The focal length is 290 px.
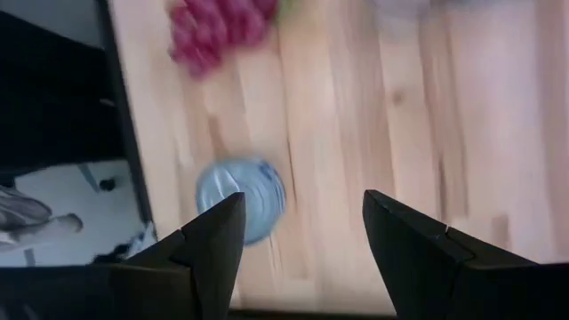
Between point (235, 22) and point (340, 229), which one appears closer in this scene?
point (235, 22)

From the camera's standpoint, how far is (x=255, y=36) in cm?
24.3

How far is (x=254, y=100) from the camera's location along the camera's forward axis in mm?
289

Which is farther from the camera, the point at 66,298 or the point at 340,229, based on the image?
the point at 340,229

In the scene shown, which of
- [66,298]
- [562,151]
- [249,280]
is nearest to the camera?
[66,298]

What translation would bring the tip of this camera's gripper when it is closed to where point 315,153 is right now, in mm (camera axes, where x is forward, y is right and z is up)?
(171, 20, 24)

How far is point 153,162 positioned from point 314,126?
19.2 centimetres

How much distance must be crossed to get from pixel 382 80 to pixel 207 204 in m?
0.200

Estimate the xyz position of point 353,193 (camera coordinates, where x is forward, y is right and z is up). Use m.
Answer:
(0.275, 0.067, -0.033)

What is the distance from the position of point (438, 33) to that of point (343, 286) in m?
0.249

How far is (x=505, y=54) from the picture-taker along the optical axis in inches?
8.88

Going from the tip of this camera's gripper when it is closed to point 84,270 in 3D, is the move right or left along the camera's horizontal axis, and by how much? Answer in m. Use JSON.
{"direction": "left", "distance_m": 0.035}

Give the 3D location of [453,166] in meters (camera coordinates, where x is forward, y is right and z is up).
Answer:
(0.247, 0.147, -0.007)

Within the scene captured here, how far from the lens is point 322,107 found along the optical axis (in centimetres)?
27.2

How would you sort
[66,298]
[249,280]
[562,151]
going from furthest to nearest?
[249,280] → [562,151] → [66,298]

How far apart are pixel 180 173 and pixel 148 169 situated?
4.4cm

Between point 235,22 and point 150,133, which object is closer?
point 235,22

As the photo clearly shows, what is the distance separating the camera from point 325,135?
0.900ft

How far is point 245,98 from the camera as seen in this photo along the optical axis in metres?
0.291

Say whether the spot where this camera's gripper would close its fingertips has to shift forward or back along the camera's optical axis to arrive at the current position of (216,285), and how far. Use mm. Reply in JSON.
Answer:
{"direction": "back", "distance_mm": 36}

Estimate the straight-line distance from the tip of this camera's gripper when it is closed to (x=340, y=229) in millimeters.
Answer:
188

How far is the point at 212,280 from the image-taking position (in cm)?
7.1

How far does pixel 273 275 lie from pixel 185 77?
0.232m

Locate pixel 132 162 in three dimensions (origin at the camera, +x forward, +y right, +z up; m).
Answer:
(0.341, -0.178, -0.004)

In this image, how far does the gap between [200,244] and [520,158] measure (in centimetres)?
27.1

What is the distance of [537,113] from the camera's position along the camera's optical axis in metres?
0.225

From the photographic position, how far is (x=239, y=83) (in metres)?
0.291
